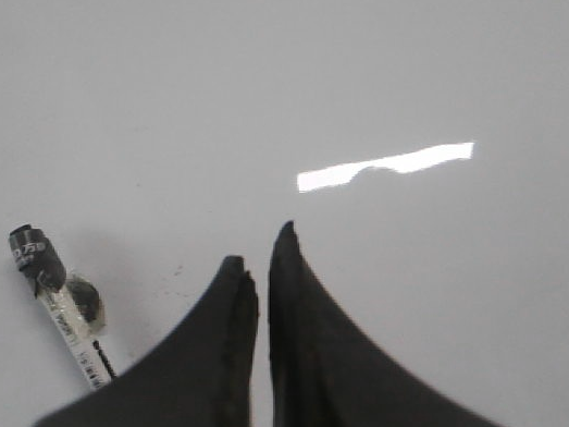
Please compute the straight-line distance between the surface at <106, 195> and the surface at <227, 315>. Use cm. 27.3 cm
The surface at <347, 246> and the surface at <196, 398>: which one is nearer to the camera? the surface at <196, 398>
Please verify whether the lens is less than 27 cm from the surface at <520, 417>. no
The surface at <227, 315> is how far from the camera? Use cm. 8.9 cm
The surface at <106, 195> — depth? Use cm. 34.0 cm
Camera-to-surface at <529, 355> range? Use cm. 34.7 cm
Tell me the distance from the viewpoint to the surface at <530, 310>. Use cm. 34.7 cm
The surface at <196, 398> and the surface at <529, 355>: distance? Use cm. 33.3 cm
